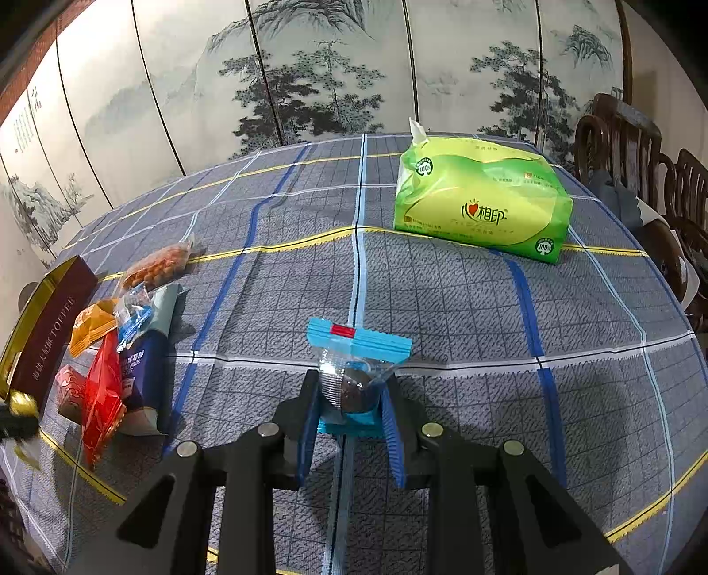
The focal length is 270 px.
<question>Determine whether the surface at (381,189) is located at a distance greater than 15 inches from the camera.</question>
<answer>Nope</answer>
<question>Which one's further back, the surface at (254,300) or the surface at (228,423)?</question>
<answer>The surface at (254,300)</answer>
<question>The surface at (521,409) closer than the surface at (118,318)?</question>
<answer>Yep</answer>
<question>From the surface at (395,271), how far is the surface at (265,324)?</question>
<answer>3.5 inches</answer>
